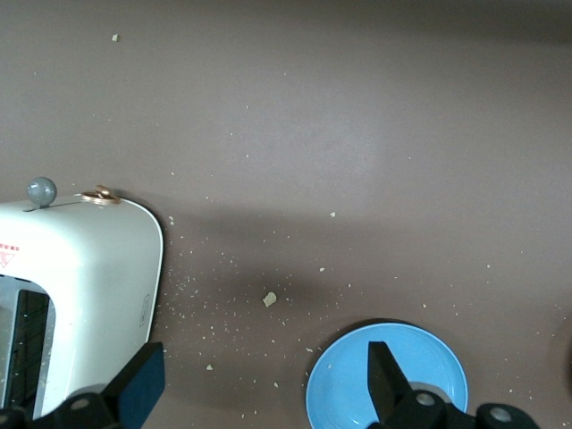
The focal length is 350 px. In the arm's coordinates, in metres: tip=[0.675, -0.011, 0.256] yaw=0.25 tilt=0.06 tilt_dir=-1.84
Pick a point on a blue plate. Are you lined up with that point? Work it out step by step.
Blue plate: pixel (340, 394)
Where the gripper would land: (287, 238)
Offset right in the picture: about 0.064 m
Offset up in the picture: about -0.203 m
Picture right, in the arm's axes = (cos(yaw), sin(yaw)) = (cos(0.25), sin(0.25)) = (0.969, 0.247)
Picture up, in the arm's axes = (-sin(yaw), cos(yaw)) = (-0.247, 0.969)
Move = offset right * picture right + offset up * picture up = 0.064 * (0.969, 0.247) + (-0.203) * (-0.247, 0.969) = (0.112, -0.181) m
New position = tip + move = (0.675, -0.011) + (0.112, -0.181) = (0.787, -0.192) m
Length of the move = sqrt(0.112^2 + (-0.181)^2) = 0.213 m
Lined up (within 0.02 m)? 0.213 >= 0.02, so no
